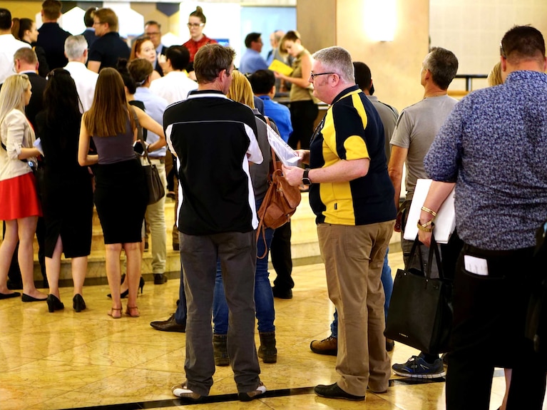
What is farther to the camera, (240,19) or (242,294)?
(240,19)

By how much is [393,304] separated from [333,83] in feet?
3.69

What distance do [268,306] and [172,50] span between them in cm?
549

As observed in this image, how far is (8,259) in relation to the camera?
1141cm

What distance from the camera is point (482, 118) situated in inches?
191

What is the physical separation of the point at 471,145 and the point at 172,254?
862 centimetres

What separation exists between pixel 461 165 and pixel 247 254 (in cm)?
202

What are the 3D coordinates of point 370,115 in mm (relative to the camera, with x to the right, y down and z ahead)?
(436, -401, 6604)

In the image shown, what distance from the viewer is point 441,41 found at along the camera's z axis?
28.8 m

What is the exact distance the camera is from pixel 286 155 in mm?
7797

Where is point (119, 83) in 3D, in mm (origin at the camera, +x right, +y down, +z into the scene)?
(-1030, -811, 9824)

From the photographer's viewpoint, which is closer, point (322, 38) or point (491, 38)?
point (322, 38)

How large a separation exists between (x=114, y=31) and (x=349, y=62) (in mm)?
8650

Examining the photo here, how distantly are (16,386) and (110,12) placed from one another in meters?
7.68

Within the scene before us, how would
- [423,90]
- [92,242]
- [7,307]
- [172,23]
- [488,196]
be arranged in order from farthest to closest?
[172,23] > [423,90] > [92,242] > [7,307] > [488,196]

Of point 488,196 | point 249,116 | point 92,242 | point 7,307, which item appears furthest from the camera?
point 92,242

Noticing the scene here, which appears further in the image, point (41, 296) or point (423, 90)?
point (423, 90)

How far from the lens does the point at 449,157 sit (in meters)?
5.04

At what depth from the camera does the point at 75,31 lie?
26404 millimetres

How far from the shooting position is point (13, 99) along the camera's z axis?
1094cm

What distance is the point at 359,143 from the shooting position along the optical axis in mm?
6460

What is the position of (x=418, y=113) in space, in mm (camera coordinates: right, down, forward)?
(763, -478, 7696)

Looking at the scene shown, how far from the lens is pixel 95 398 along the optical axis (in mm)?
7253
